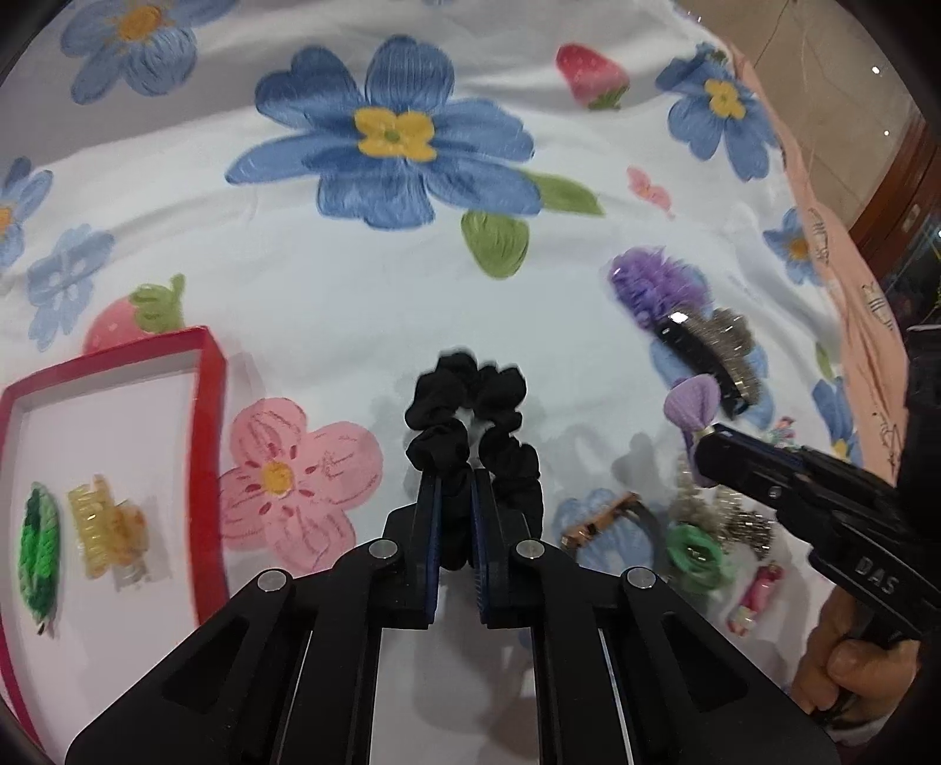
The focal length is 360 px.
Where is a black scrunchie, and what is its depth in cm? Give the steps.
Pixel: (456, 383)
Endpoints: (415, 467), (532, 448)
Size in the image = √((532 - 415)² + (467 - 448)²) = 119 px
Actual size ≈ 4.4 cm
Distance = focal length · actual size / size in the image = 360 · 4.4 / 119 = 13.3 cm
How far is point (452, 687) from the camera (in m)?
0.109
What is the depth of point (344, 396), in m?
0.162
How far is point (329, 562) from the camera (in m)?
0.127
